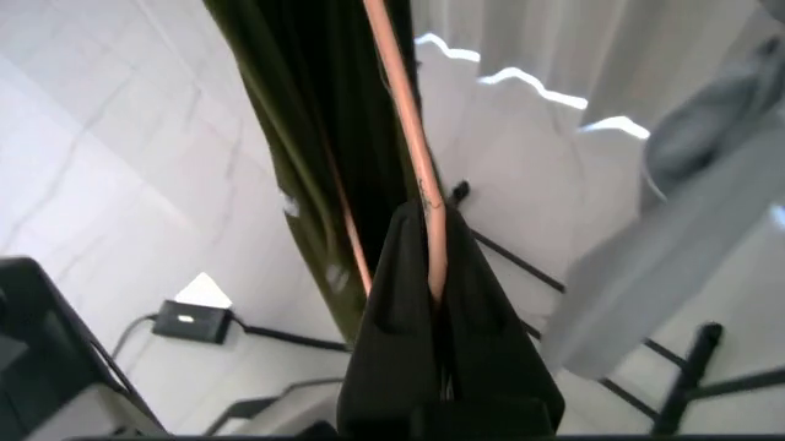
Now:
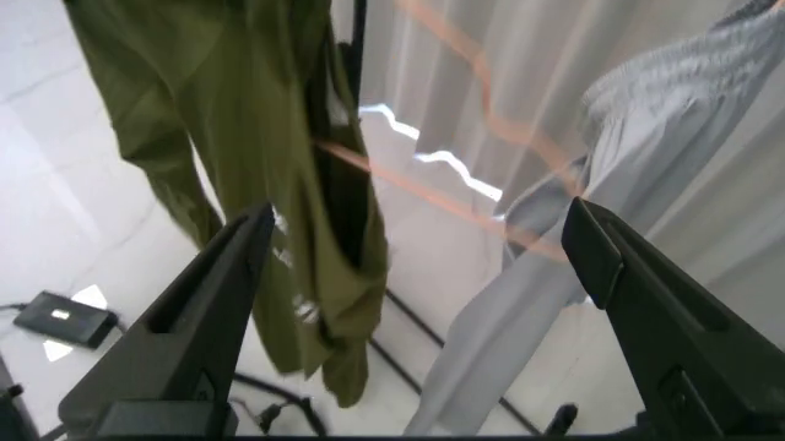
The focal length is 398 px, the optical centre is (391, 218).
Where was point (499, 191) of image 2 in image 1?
[583, 98]
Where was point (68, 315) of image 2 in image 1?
[192, 318]
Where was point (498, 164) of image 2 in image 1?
[578, 67]
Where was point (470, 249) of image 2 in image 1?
[561, 172]
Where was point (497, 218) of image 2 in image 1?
[585, 129]
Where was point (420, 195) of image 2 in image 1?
[492, 124]
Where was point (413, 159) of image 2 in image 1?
[478, 84]
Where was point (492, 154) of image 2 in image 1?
[568, 59]
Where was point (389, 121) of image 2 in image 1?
[442, 50]
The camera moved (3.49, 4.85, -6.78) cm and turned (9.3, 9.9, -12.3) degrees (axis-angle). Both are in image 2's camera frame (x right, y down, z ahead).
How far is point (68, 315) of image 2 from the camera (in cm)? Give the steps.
Same point in image 1: (192, 318)
Lens distortion: too large to triangulate
Depth by eye ≈ 100.3 cm
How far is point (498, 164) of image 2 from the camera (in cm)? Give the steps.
Same point in image 1: (578, 67)
Lens distortion: small
Without the rotation = (578, 67) rotated by (-9.3, -9.9, 12.3) degrees = (513, 175)
Parallax in x = 513 − 498 = 15 px
Pixels from centre = 513 − 391 = 122 px
Depth = (focal length × move right − pixels from centre × move ahead) / parallax = (398 × 3.49 − 122 × (-6.78)) / 15 = (1389.02 − (-827.16)) / 15 = 2216.18 / 15 = 147.7 cm
